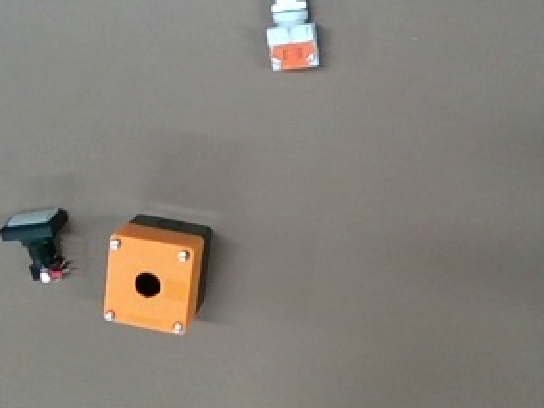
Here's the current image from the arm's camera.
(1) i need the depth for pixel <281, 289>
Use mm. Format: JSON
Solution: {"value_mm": 669}
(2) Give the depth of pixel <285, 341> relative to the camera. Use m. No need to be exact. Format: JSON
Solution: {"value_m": 0.68}
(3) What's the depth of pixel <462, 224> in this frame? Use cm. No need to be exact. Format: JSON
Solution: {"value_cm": 63}
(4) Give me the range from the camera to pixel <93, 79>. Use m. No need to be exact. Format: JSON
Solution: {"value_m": 0.65}
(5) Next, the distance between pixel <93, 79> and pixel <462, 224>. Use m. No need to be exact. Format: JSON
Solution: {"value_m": 0.34}
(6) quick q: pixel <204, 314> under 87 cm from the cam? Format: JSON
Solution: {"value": true}
